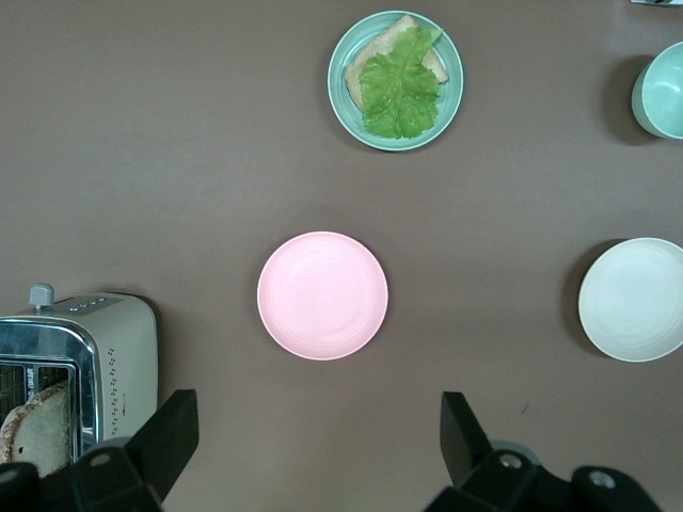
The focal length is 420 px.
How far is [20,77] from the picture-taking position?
0.61 m

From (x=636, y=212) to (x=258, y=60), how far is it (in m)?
0.63

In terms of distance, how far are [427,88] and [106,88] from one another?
0.48 metres

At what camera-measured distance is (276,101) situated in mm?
623

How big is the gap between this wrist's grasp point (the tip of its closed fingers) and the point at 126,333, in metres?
0.49

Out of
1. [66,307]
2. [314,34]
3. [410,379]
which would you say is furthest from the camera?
[410,379]

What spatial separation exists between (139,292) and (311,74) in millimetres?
431

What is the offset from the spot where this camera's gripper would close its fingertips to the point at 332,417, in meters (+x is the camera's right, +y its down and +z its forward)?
(-0.010, 0.195, 0.512)

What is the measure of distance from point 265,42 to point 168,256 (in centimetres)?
35.8

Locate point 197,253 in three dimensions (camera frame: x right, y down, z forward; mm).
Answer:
(-229, -11, 645)

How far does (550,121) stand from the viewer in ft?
2.08

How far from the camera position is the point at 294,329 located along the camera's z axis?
0.65 m

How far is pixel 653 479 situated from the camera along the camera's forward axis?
2.282 feet

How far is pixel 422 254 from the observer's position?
65.1 cm

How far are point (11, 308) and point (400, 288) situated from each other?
617 mm

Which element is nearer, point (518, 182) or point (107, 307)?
point (107, 307)

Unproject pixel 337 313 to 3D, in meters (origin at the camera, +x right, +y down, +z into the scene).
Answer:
(-0.011, 0.083, 0.655)

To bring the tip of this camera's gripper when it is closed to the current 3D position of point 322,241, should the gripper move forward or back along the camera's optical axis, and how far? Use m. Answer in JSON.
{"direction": "forward", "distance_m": 0.473}

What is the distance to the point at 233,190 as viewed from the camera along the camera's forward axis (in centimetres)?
63.6

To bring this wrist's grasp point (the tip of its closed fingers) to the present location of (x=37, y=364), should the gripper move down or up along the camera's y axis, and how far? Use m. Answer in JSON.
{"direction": "down", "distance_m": 0.059}

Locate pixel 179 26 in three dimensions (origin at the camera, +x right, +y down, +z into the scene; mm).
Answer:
(-245, -349, 609)

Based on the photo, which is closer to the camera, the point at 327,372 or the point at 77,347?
the point at 77,347

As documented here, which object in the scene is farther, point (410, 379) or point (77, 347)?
point (410, 379)

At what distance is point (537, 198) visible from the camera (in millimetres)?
645

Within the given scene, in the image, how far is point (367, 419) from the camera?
2.223ft

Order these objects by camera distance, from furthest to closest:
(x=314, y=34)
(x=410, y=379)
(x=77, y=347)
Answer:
(x=410, y=379) > (x=314, y=34) > (x=77, y=347)

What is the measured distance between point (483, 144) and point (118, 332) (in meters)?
0.59
